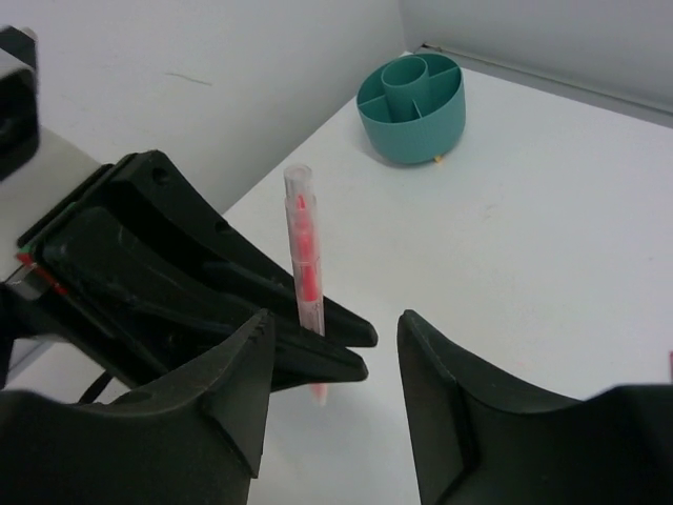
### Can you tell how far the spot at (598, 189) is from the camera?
49.8 cm

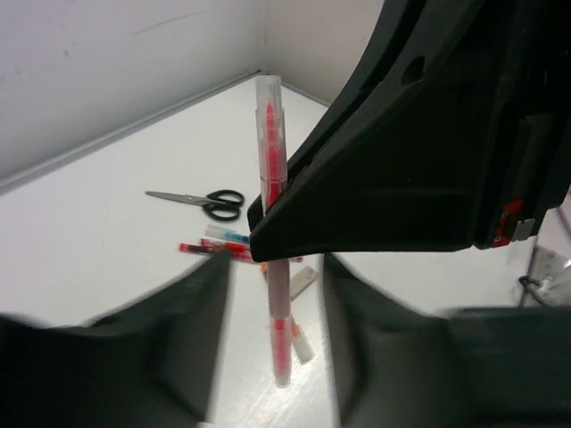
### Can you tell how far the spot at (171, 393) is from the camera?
7.9 cm

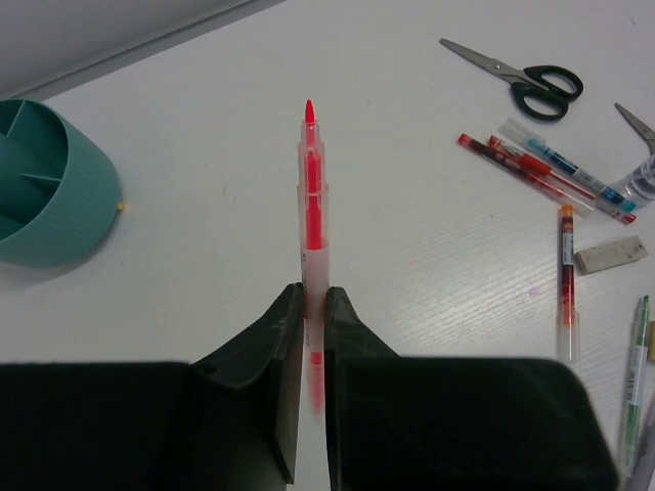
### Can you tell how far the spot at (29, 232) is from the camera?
33.1 cm

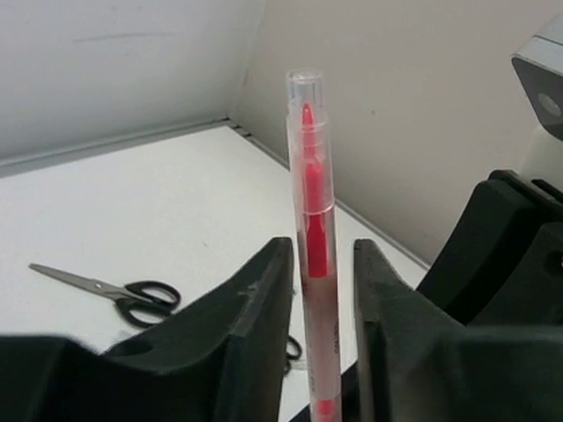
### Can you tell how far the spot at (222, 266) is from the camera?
67.7 cm

